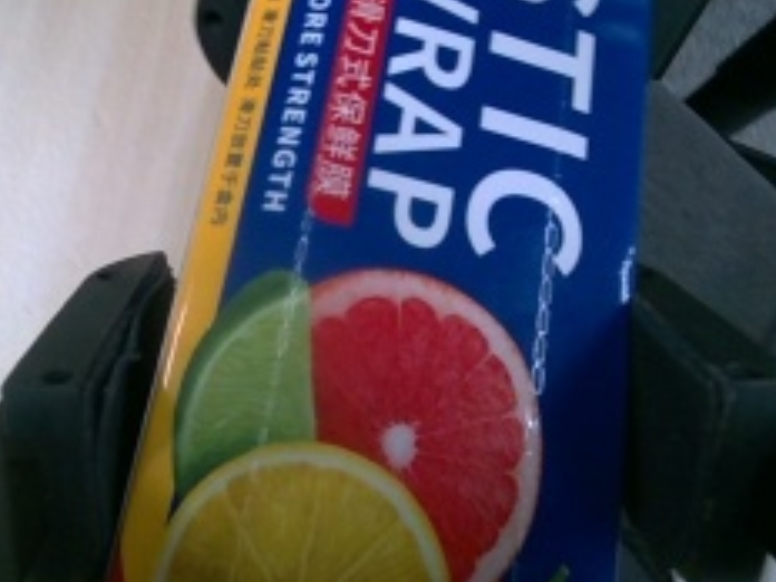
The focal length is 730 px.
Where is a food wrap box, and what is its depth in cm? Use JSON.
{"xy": [379, 483], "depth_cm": 6.8}
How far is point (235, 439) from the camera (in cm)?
6.8
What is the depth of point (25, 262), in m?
0.195
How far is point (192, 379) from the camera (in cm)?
6.9
